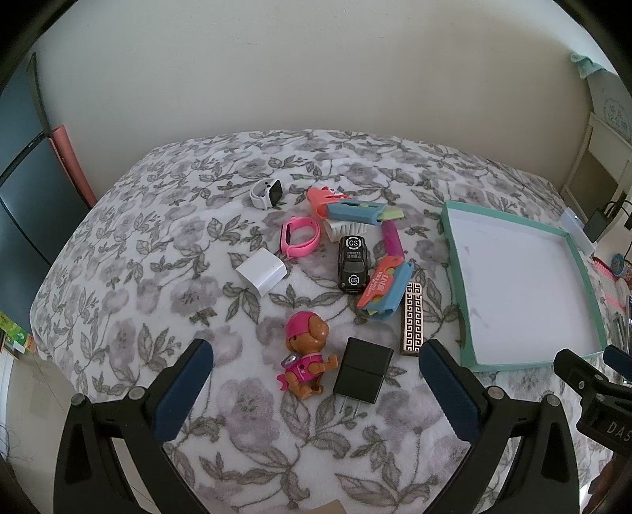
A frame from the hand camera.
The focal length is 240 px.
I want the depth gap: how far behind the black charger at <363, 375> is pixel <151, 368> (cm)? Roughly is fine. Number only.
3
Going by depth from the camera, is the black toy car at <352, 263> the nearer one relative to the patterned gold bar at <412, 318>? Yes or no?
No
Depth estimate for the white cube charger at <262, 273>, please. (in cm) Roughly is fine. Number only.
26
The white watch at <266, 193> or the teal-rimmed white tray at <454, 245>: which one is nearer the camera?
teal-rimmed white tray
If I'm looking through this camera, how far away is pixel <477, 96> (cm)? Roughly is fine. Number only.
36
From the viewpoint of this shot, is pixel <315, 295> under 60 cm away? Yes or no?
Yes
